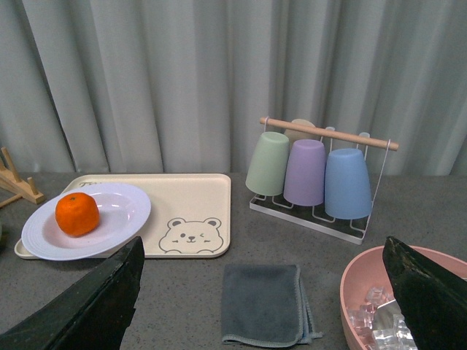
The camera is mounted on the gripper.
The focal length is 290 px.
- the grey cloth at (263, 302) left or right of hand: right
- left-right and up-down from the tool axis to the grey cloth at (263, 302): right by 3 cm / down by 29 cm
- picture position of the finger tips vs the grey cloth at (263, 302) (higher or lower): higher
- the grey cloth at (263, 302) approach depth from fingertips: 19 cm
